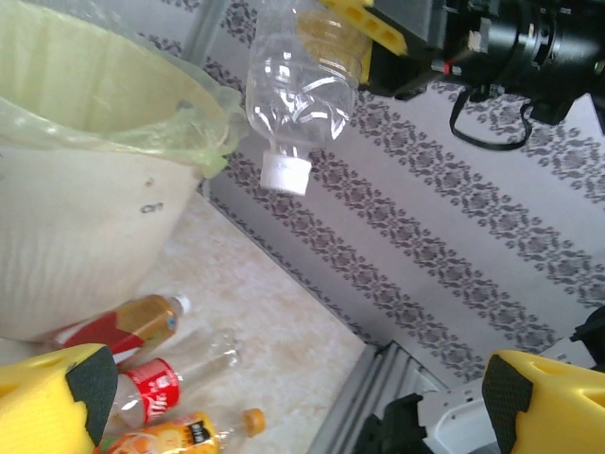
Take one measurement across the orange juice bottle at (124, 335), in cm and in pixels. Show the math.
Real size ≈ 6.3 cm
Endpoints: (114, 309), (134, 358)
Apparent size = √((134 - 114)² + (358 - 309)²) = 53 px
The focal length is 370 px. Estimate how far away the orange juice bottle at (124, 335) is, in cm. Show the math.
Distance = focal length · real size / apparent size = 370 · 6.3 / 53 = 44.0 cm
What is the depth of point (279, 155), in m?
0.228
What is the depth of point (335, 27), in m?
0.216
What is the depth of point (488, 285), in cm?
67.9
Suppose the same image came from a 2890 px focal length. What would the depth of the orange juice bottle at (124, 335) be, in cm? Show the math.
Distance = focal length · real size / apparent size = 2890 · 6.3 / 53 = 343.5 cm
